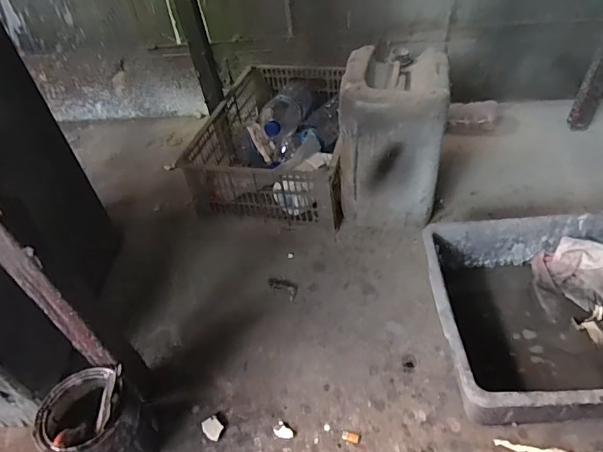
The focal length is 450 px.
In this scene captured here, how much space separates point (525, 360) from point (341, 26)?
842mm

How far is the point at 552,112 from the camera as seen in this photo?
113.9cm

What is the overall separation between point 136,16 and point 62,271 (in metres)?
0.826

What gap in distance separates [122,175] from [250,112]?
363mm

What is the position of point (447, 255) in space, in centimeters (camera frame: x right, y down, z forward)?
(25.2, 5.0, 75.4)

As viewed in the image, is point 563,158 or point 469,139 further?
point 469,139

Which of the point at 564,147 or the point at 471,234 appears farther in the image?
the point at 564,147

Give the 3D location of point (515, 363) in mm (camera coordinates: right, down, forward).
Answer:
(316, 203, 641)

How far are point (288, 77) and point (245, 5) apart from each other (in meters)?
0.196

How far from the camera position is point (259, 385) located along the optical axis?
700 millimetres

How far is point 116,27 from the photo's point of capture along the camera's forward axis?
1.157m

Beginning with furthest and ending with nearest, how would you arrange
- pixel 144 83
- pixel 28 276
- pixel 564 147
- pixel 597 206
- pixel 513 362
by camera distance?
pixel 144 83 > pixel 564 147 > pixel 597 206 > pixel 513 362 > pixel 28 276

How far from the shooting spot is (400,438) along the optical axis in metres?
0.615

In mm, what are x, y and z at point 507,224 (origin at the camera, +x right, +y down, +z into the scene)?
(344, -3, 725)

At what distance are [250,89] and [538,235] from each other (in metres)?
0.797

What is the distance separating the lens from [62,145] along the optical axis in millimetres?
749

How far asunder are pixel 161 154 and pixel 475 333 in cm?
88.2

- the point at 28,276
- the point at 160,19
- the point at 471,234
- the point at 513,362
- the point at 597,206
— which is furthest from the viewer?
the point at 160,19

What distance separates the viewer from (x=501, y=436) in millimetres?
598

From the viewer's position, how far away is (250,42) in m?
1.152

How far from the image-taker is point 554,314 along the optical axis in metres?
0.685

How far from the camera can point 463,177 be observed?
1.004 meters
